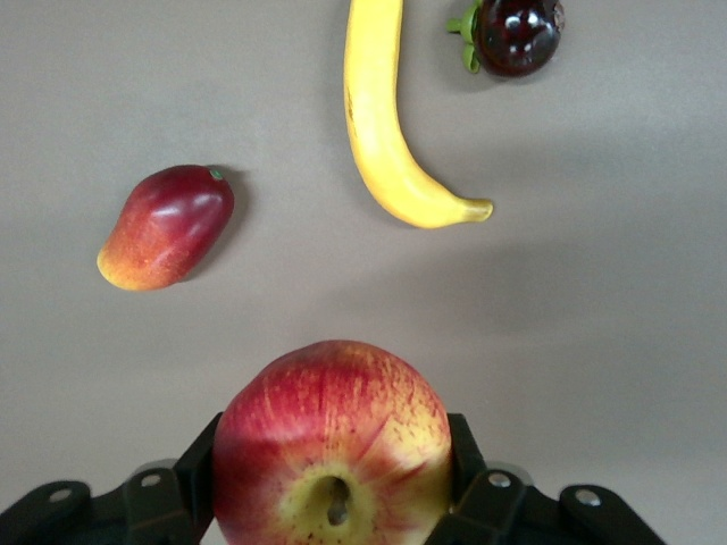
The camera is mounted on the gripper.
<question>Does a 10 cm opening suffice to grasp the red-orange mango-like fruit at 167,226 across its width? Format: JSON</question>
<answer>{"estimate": true}</answer>
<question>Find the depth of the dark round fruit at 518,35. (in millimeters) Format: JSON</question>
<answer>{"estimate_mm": 271}</answer>
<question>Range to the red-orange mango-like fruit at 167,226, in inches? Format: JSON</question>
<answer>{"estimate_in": 12}</answer>
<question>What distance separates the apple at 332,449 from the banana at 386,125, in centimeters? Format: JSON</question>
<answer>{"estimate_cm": 24}</answer>
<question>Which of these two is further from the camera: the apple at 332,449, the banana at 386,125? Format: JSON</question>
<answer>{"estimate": "banana"}</answer>
